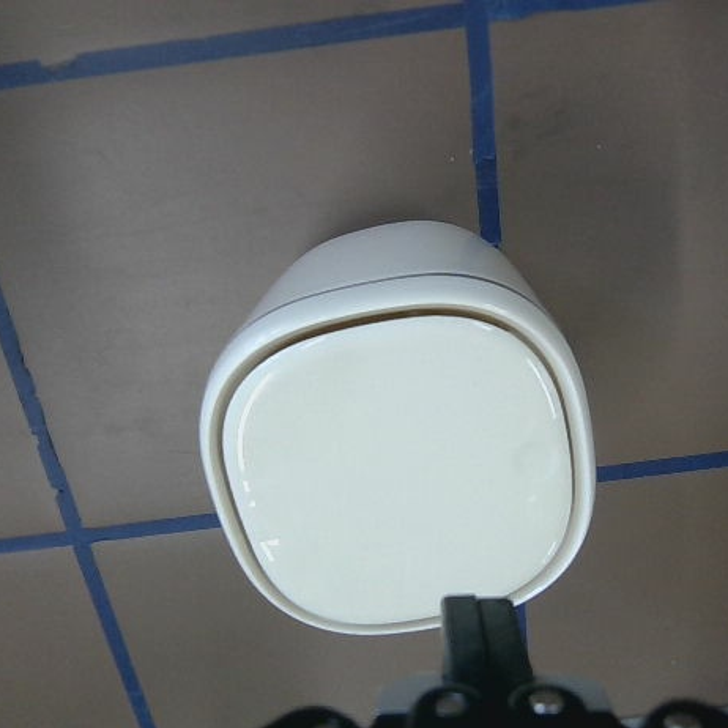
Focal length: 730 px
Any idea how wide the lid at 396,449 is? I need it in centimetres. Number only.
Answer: 11.3
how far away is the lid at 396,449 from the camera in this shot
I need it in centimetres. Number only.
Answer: 23.6
